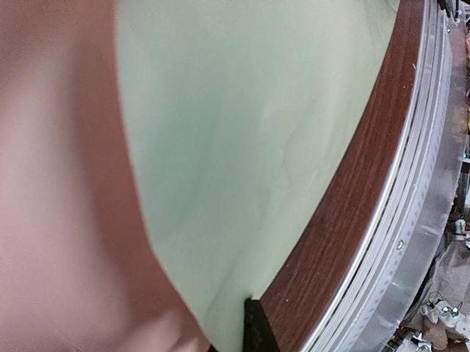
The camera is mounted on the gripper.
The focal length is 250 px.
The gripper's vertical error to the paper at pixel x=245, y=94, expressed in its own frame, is 8.1cm up.
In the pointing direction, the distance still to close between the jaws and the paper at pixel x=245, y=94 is 1.4cm.
